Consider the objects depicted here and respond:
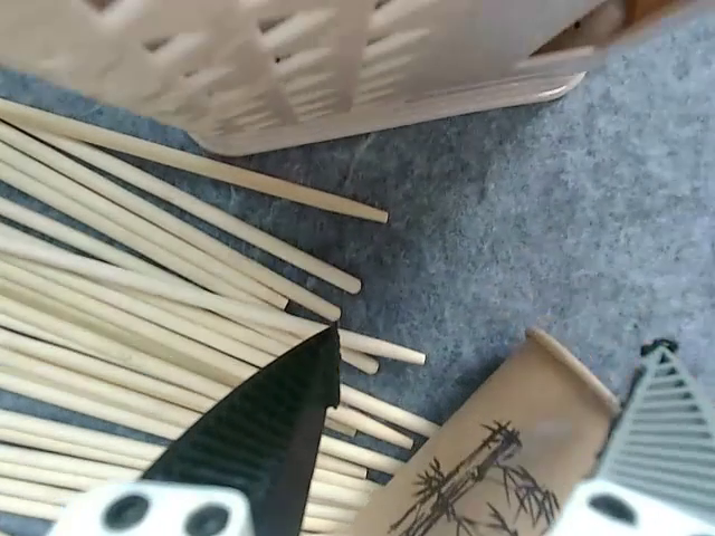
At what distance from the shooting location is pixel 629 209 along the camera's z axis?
0.183 m

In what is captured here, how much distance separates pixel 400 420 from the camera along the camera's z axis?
18.6 centimetres

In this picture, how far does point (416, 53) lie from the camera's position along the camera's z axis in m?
0.097

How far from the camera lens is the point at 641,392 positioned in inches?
3.84

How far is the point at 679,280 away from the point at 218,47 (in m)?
0.183

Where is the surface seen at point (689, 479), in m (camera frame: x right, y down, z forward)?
(0.050, 0.032, 0.076)

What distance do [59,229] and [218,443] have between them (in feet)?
0.394

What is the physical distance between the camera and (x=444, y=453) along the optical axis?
0.558 feet

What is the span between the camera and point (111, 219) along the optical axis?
17.2cm

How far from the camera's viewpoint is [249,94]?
10.6cm

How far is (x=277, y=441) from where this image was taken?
0.094 m

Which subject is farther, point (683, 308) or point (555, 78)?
point (683, 308)

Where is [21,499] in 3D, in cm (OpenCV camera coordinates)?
(-12.3, 8.5, 18.5)

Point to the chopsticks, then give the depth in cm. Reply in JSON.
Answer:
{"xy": [134, 314], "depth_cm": 17.7}

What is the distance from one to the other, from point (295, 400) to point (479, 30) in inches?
3.14

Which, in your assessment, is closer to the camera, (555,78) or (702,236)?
(555,78)

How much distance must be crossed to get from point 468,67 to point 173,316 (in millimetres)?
125
